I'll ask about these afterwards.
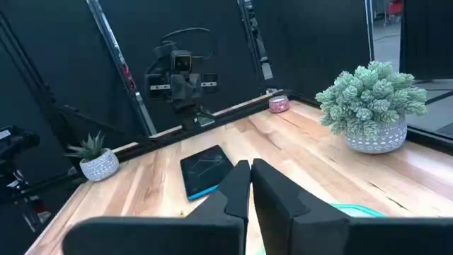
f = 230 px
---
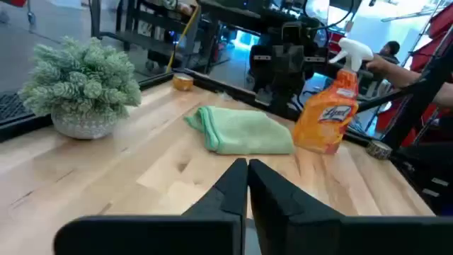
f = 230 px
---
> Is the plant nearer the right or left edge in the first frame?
right
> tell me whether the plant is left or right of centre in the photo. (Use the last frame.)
left
